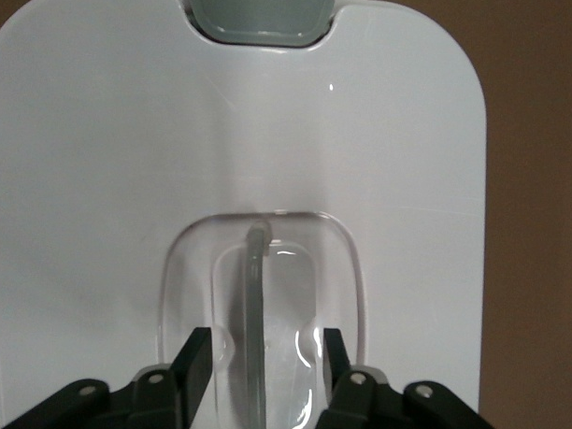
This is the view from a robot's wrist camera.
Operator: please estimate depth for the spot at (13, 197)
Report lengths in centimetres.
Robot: 14.9 cm
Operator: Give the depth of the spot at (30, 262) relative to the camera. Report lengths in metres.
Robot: 0.152 m
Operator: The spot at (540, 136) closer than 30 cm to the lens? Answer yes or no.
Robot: no
